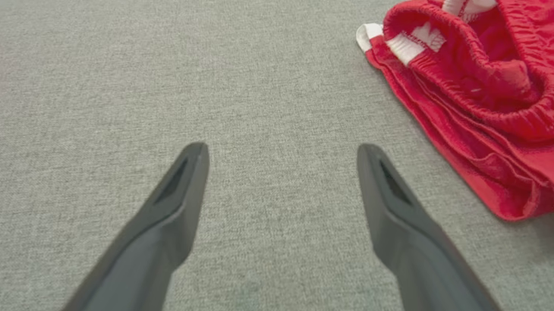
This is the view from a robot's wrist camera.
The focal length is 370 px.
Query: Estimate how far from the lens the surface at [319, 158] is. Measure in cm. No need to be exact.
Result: 19 centimeters.
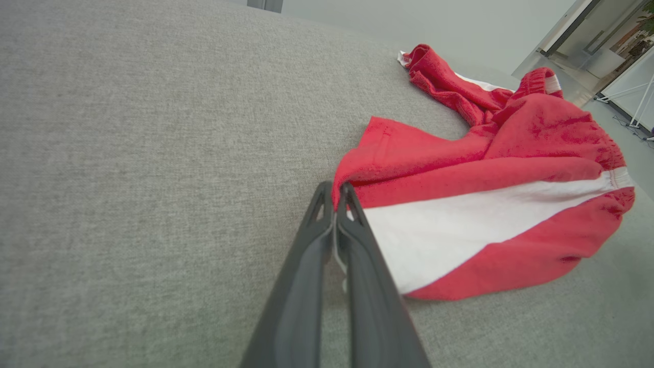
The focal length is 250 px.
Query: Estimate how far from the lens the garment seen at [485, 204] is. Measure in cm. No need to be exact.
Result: 17 centimeters.
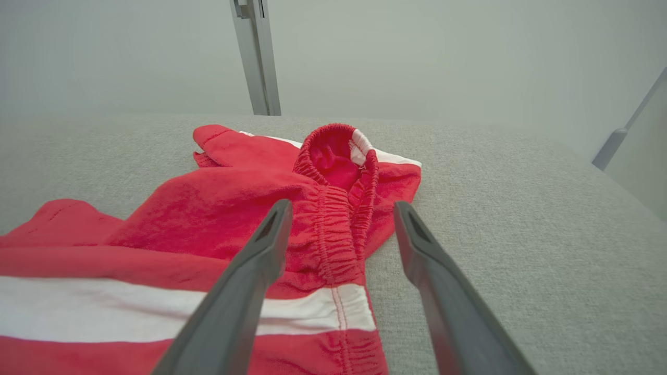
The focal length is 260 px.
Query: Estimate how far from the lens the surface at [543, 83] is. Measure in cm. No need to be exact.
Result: 60 centimeters.
